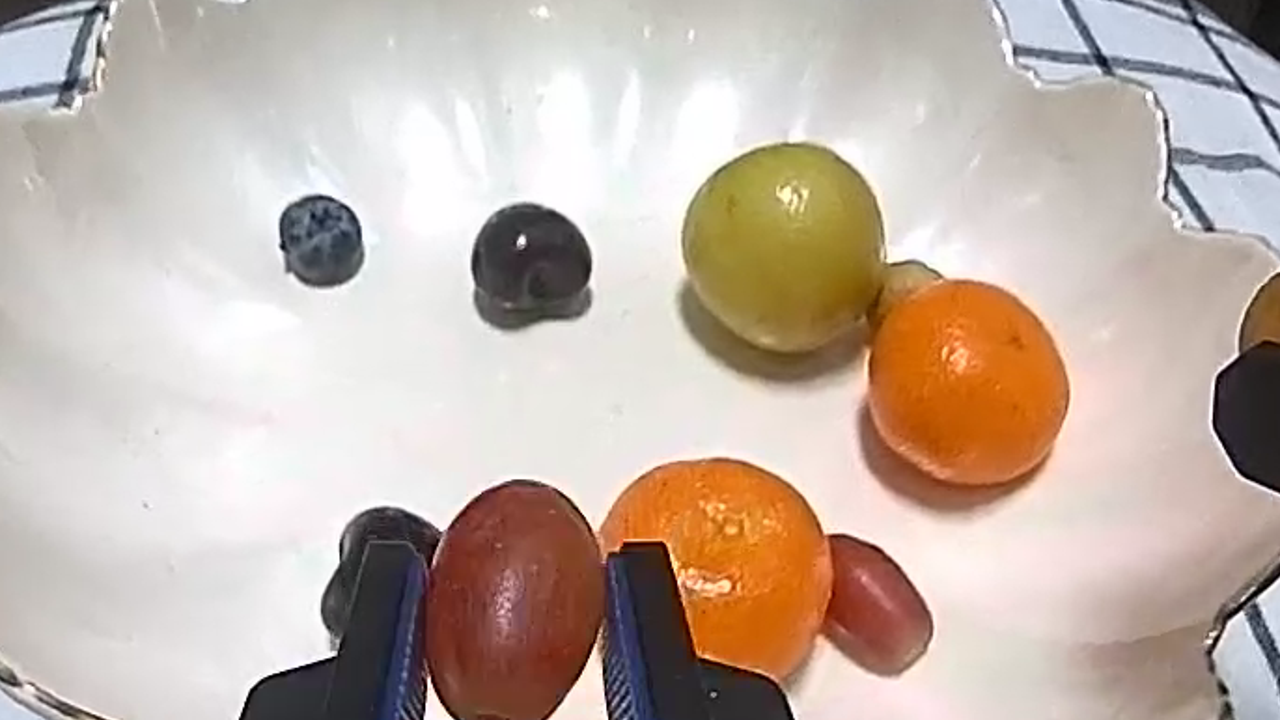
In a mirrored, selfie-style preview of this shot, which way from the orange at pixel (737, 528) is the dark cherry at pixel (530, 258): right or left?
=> right
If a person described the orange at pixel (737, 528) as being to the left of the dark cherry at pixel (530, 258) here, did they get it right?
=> no
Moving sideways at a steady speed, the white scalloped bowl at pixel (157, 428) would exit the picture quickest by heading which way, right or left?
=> left
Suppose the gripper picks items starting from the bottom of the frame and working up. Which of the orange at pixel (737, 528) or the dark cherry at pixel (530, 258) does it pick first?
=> the orange
